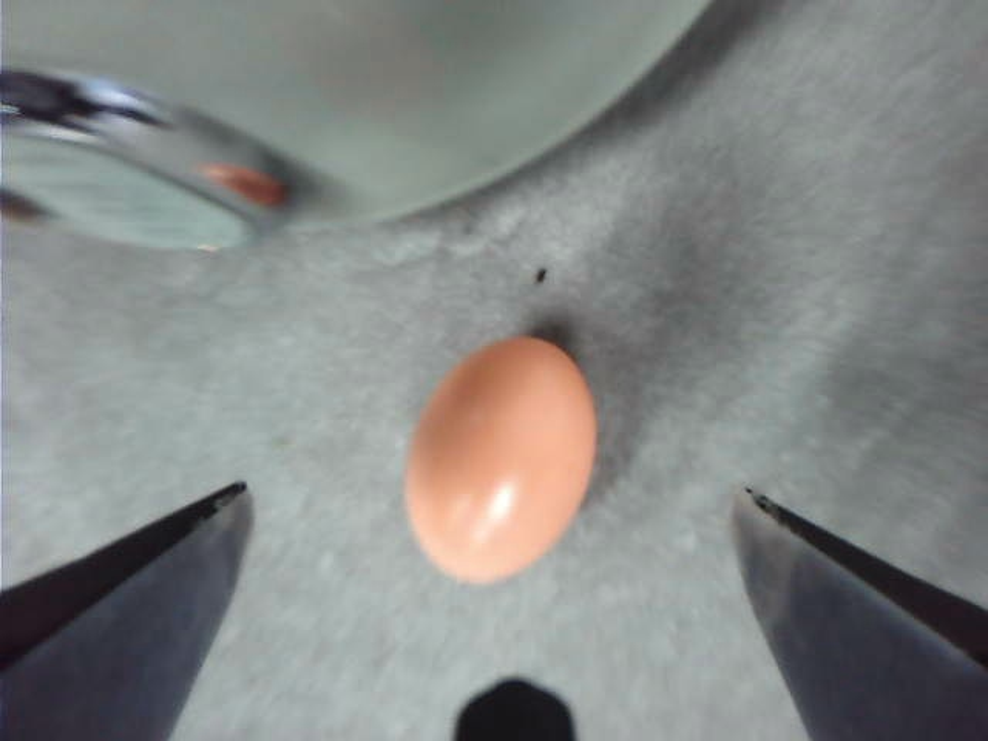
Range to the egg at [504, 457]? 15 cm.
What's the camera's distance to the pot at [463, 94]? 11 cm.
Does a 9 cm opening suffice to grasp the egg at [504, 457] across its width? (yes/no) Yes.
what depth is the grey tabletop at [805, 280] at 17 cm.
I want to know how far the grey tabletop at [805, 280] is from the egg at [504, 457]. 9 cm.
